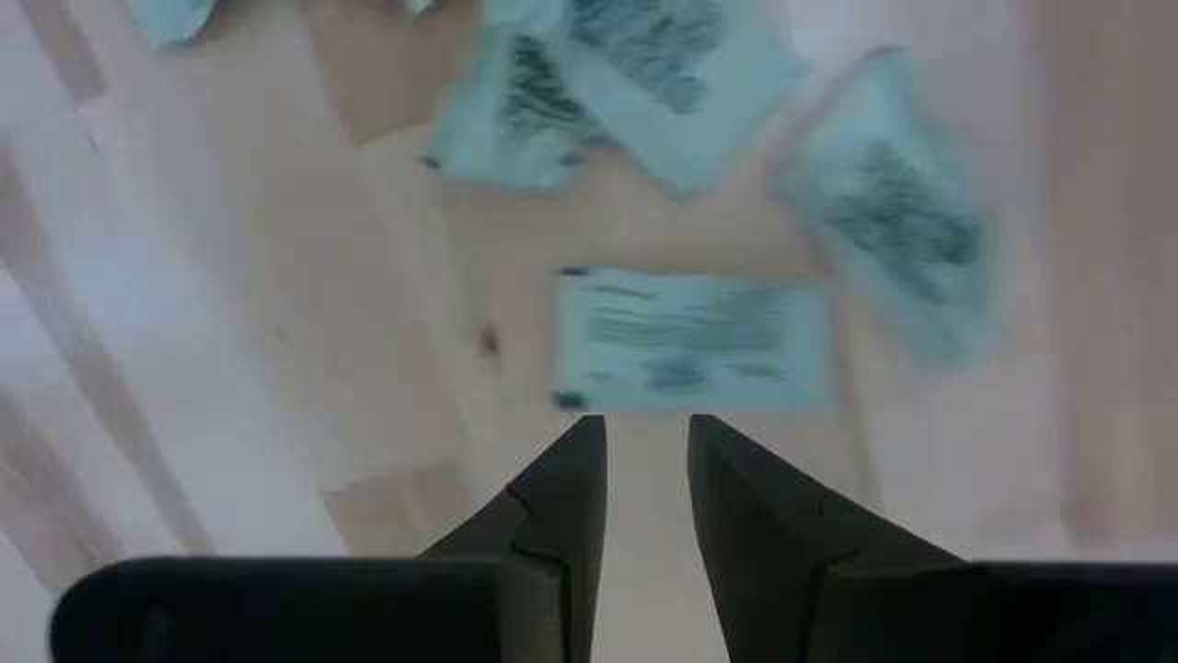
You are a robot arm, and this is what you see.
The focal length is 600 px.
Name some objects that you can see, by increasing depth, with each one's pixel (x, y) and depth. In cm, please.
light green packet: [681, 87], 11.1 cm
light green packet: [512, 120], 11.2 cm
light green packet: [877, 179], 11.4 cm
light green packet: [630, 341], 12.9 cm

